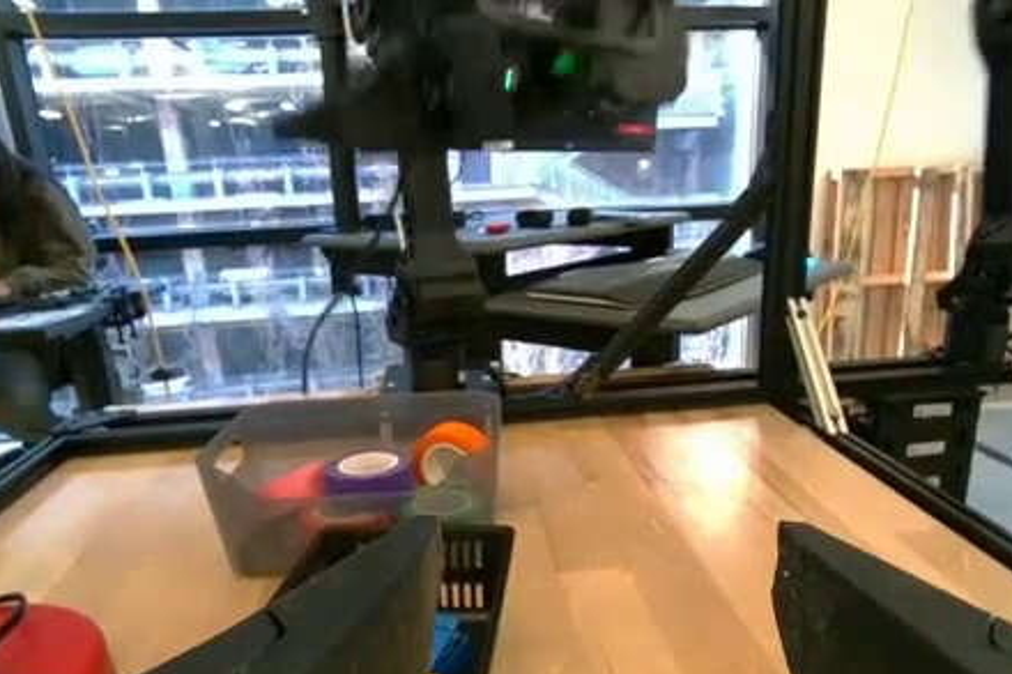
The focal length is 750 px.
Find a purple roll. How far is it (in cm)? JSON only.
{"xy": [366, 472], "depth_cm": 51.5}
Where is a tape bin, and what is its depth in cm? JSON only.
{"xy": [288, 435], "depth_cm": 59.5}
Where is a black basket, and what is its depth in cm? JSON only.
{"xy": [477, 544], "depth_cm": 42.8}
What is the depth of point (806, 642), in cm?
9.3
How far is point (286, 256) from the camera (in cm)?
338.1
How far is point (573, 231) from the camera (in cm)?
120.7
